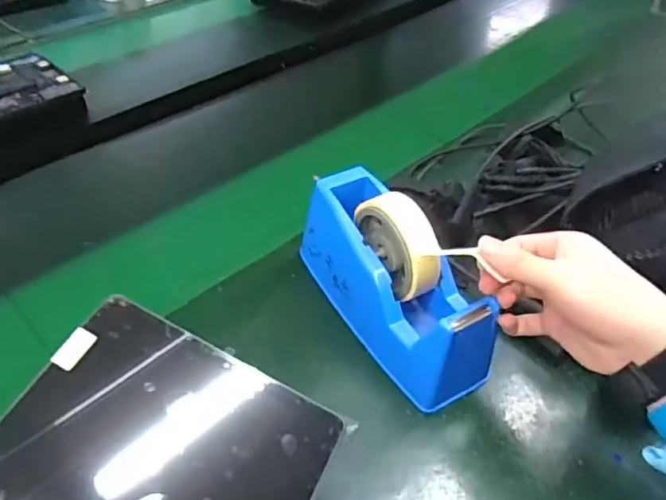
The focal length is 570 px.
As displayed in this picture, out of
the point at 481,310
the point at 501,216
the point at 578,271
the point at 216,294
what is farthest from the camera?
the point at 501,216

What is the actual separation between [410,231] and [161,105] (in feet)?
1.71

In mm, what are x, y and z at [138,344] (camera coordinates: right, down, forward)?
(-115, 56, 336)

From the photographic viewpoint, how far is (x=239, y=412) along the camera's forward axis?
12.88 inches

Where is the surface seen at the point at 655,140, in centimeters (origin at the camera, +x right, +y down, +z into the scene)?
(28.3, -9.6, 49.5)

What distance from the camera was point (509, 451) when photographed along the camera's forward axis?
43.2 cm

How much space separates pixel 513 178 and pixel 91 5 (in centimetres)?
86.1

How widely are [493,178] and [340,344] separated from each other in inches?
9.97

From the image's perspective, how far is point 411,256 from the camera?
43.4 centimetres

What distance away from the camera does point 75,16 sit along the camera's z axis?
102.7 centimetres

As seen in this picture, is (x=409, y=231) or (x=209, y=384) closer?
(x=209, y=384)

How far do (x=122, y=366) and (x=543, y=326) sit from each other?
0.943ft

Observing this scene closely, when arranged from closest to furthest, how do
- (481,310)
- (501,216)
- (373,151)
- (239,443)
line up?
(239,443) < (481,310) < (501,216) < (373,151)

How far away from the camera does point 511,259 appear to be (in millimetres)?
371

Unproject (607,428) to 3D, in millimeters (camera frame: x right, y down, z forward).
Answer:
(213, 139, 438)

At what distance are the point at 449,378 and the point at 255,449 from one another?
173 millimetres

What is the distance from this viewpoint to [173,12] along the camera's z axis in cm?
108.1

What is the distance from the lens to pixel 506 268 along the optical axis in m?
0.37

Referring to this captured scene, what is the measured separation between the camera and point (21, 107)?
0.71m

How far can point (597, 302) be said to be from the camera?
0.35m

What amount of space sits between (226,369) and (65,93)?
56.4 cm

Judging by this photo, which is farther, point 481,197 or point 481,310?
point 481,197

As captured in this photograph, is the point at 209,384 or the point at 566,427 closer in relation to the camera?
the point at 209,384
